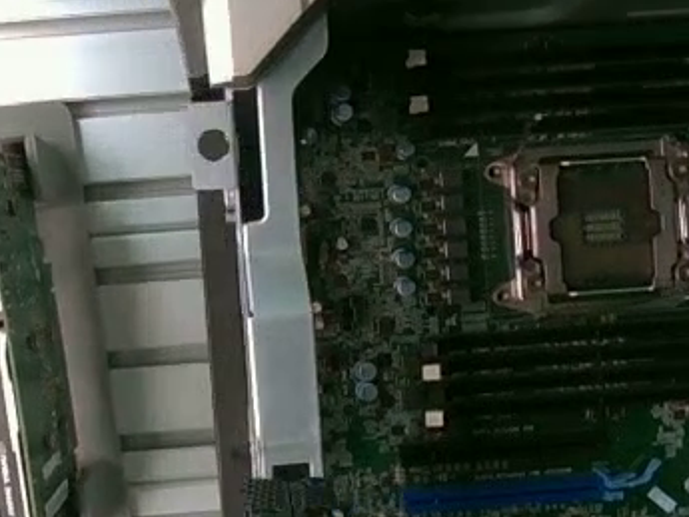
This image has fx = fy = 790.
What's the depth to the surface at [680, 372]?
about 37.6 cm
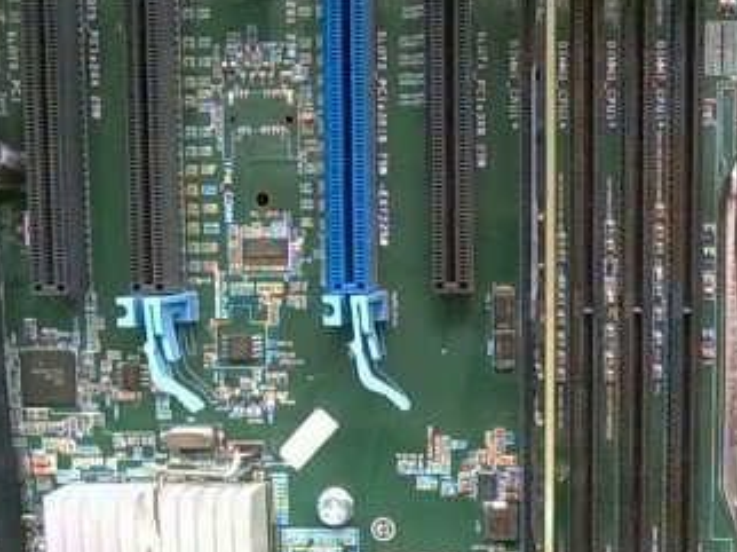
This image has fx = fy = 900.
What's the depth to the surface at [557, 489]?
about 18.5 cm
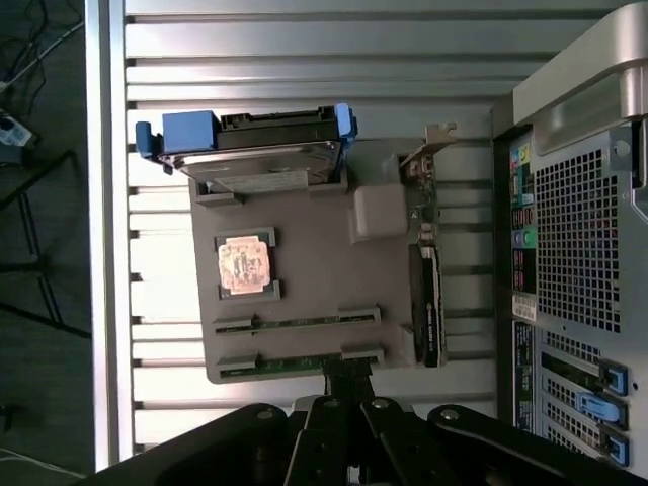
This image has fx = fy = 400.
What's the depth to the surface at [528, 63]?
about 37.1 cm
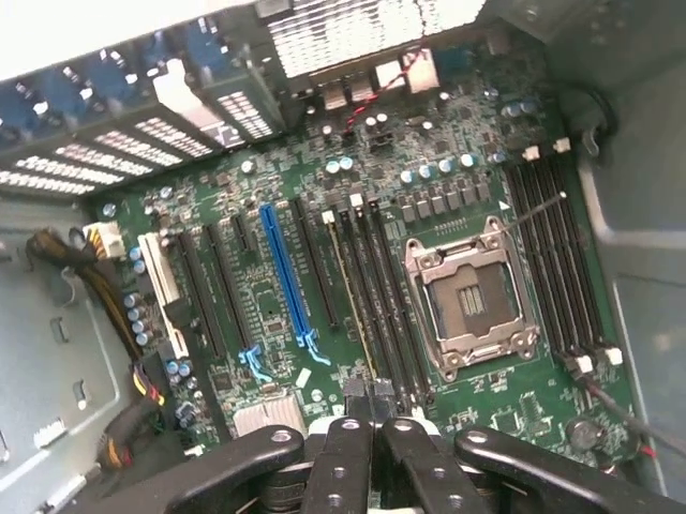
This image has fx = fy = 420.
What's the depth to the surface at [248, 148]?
about 28.7 cm
